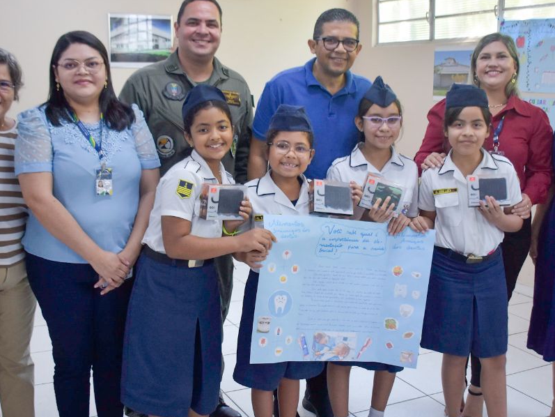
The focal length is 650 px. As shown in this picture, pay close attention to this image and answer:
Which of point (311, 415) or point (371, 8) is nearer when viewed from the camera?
point (311, 415)

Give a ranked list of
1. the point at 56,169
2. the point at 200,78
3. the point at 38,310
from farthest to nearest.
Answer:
1. the point at 38,310
2. the point at 200,78
3. the point at 56,169

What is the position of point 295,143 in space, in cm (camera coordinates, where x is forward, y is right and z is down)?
(227, 6, -22)

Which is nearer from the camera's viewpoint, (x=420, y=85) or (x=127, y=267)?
(x=127, y=267)

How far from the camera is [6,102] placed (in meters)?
2.38

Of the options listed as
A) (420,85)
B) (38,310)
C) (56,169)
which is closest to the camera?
(56,169)

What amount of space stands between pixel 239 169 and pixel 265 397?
3.17ft

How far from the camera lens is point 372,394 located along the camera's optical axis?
282cm

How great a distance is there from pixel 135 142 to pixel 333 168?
731 millimetres

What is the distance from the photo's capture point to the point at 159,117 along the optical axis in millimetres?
2612

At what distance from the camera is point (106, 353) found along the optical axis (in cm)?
234

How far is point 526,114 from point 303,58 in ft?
13.8

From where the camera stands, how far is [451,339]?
8.14ft

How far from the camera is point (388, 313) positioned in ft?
7.97

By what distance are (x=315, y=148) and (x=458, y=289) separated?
0.77m

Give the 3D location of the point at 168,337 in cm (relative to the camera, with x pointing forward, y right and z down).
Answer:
(221, -37, 45)

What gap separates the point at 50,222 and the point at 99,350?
531 mm

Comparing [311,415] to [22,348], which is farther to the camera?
[311,415]

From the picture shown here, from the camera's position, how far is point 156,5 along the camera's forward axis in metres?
5.89

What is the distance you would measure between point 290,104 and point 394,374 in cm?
117

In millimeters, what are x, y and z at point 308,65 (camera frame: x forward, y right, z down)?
(2692, 125, -584)

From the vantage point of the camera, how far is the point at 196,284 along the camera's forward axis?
2.24 metres

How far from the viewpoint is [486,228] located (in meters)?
2.44
